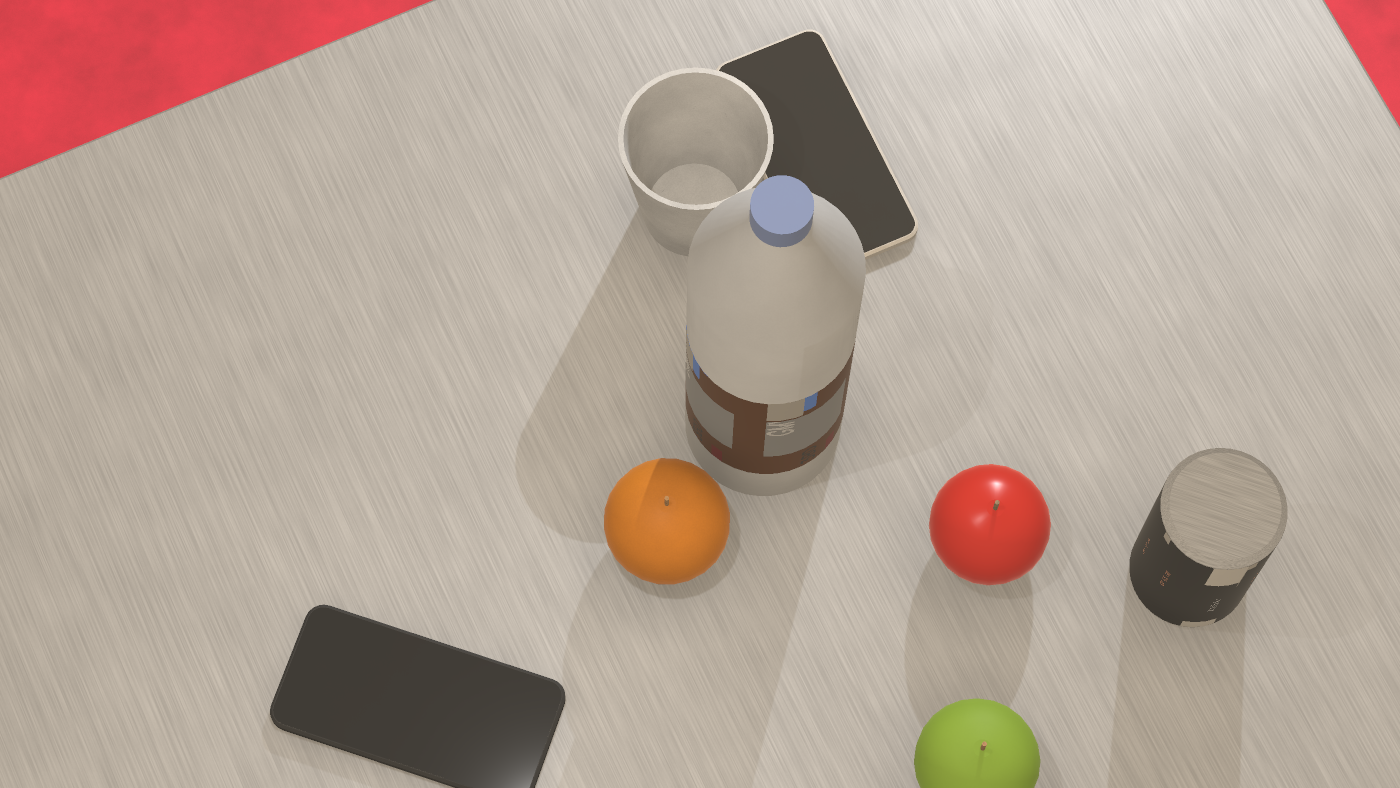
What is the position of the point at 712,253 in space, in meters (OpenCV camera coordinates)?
(0.006, -0.068, 1.467)

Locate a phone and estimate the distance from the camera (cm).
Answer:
(416, 703), 164.4 cm

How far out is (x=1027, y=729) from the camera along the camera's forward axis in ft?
5.257

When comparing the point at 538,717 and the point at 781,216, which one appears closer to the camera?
the point at 781,216

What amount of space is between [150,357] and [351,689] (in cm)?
23.0

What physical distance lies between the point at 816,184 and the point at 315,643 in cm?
39.0

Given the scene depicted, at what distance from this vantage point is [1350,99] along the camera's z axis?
1779 millimetres

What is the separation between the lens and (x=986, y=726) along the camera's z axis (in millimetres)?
1589

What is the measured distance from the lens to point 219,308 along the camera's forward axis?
5.671ft

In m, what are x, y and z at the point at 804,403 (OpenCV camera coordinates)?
(0.054, 0.005, 1.557)

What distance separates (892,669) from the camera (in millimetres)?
1661

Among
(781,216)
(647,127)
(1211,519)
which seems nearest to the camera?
(781,216)

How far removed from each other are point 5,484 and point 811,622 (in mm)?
457

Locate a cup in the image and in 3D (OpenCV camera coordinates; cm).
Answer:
[692, 149], at (-0.4, -14.1, 174.3)

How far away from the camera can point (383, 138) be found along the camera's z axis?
176.5cm

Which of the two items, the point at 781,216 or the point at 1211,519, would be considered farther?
the point at 1211,519

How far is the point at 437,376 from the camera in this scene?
1.716m

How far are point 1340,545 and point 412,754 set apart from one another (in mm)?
527

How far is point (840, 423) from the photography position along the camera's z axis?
5.464 feet
